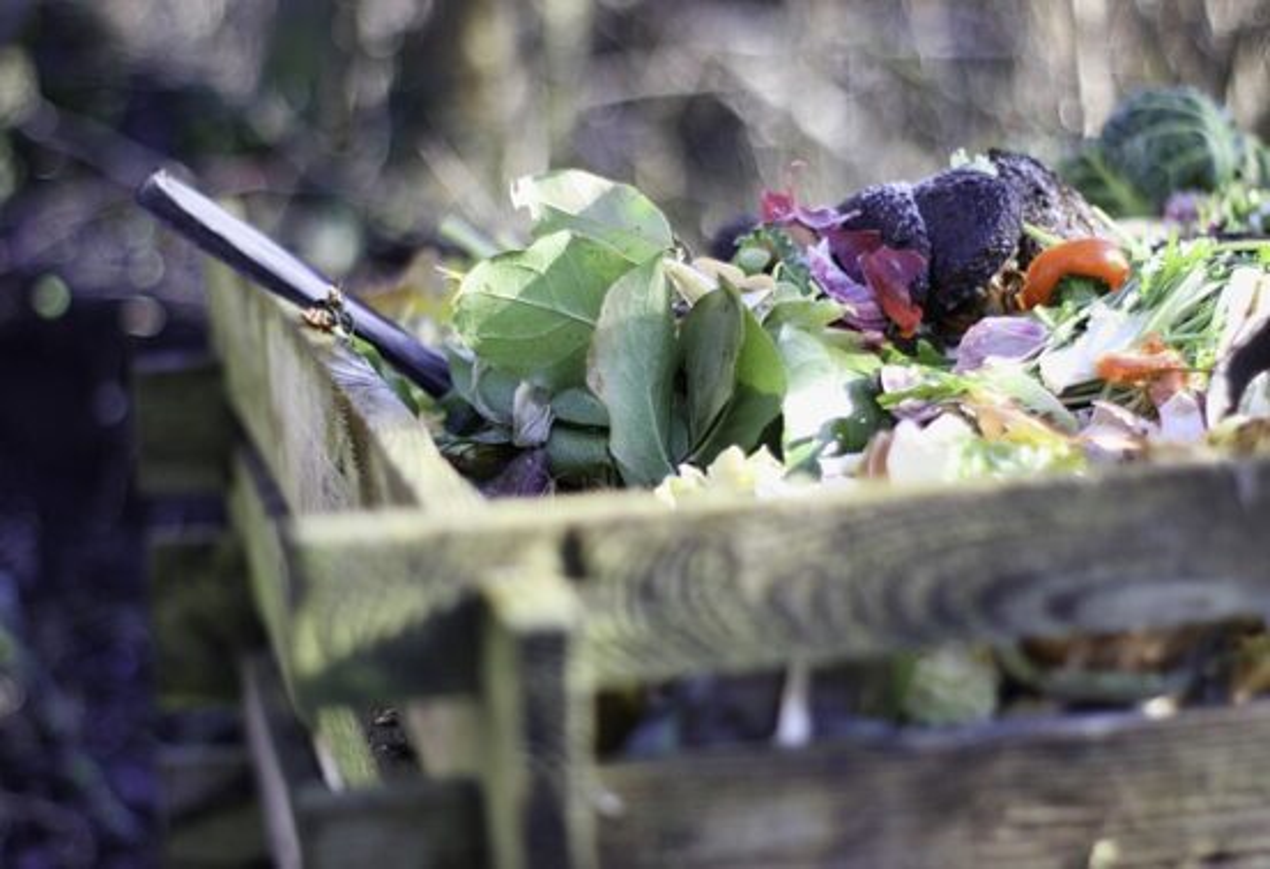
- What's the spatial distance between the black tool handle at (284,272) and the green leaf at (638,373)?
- ~0.9 ft
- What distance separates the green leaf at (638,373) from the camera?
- ~5.3 ft
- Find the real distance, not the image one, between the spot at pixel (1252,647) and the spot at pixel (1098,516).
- ~0.4 ft
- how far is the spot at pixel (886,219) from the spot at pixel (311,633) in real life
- ~2.1 ft
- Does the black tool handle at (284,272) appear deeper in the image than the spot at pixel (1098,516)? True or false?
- true
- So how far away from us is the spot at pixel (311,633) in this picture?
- ~4.1 ft
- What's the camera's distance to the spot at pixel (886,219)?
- ~5.8 ft
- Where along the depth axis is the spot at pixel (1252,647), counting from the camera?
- ~4.4 ft
